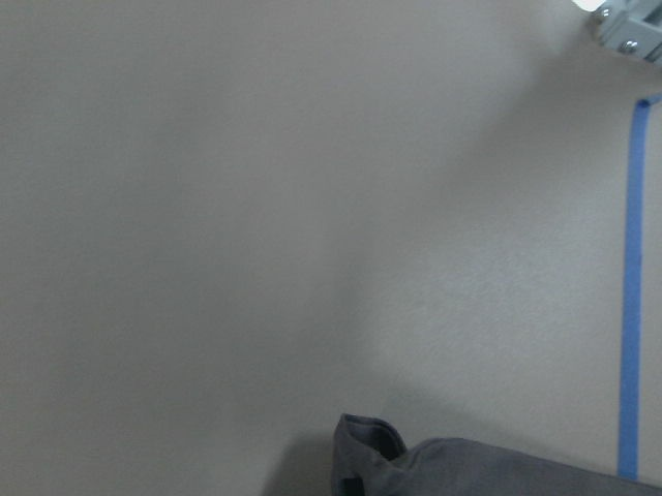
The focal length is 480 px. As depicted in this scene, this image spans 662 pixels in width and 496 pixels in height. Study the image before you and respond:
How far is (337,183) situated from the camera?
0.772 feet

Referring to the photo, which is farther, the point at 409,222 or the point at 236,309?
the point at 409,222

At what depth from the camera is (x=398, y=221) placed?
234 mm

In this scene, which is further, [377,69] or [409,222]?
[377,69]

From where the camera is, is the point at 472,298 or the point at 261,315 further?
the point at 472,298

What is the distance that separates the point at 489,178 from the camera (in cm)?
25.2

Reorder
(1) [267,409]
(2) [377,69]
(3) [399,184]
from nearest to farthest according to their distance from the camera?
1. (1) [267,409]
2. (3) [399,184]
3. (2) [377,69]

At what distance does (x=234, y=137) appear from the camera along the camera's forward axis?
9.23 inches

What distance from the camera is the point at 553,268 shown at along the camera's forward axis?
23.9 centimetres

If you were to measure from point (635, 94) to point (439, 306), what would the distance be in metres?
0.193

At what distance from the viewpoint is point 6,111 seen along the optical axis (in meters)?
0.219

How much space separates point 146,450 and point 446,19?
0.902ft

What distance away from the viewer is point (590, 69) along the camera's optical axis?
291mm

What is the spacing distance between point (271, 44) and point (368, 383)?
0.182 m

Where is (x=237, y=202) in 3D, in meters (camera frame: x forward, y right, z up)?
(0.223, -0.044, 0.023)

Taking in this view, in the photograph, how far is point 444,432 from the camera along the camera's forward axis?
20.1 centimetres

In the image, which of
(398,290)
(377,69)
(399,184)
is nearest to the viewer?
(398,290)

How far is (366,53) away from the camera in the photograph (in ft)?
0.876

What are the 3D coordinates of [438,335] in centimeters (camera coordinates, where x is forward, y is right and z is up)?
(21.6, 4.8, -3.8)

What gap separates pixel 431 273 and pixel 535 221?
6.6 centimetres

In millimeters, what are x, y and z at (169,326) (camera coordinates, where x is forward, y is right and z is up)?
(198, -67, -31)

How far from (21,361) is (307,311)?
0.370 ft

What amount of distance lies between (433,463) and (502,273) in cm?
9.6
